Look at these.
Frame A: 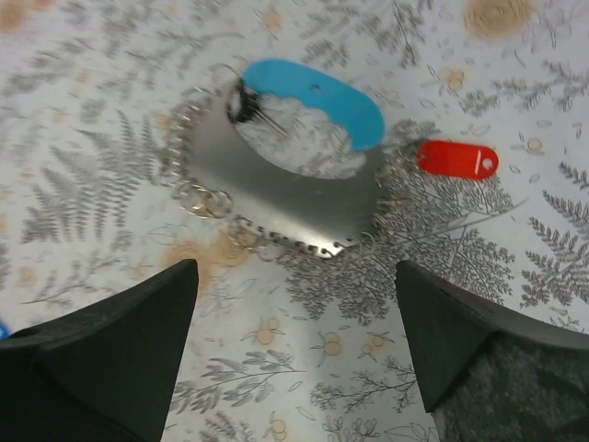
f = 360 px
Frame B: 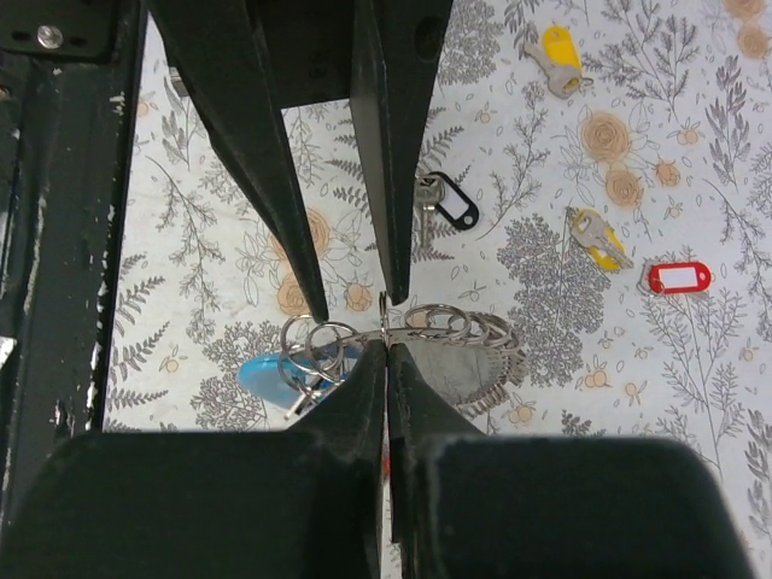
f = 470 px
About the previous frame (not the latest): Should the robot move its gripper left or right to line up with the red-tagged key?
Right
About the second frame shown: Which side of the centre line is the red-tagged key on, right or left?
Right
